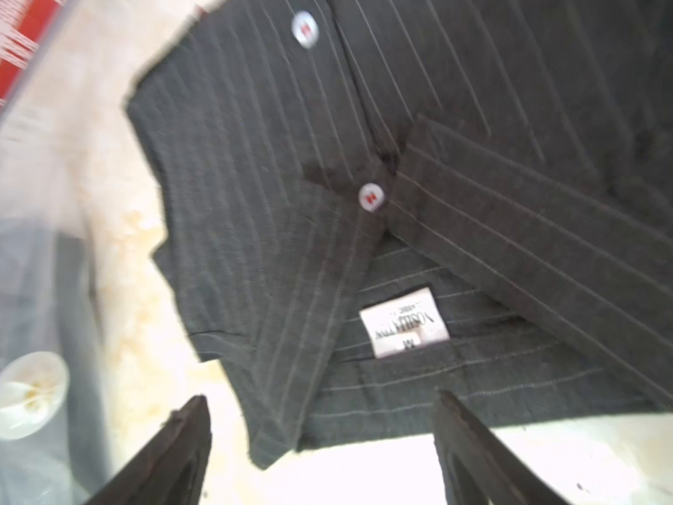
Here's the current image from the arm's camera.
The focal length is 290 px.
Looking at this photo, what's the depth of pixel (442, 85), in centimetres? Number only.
13.6
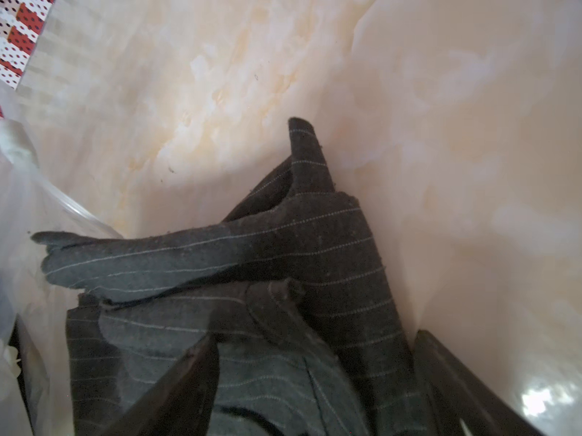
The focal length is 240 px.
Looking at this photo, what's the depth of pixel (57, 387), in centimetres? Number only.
24.8
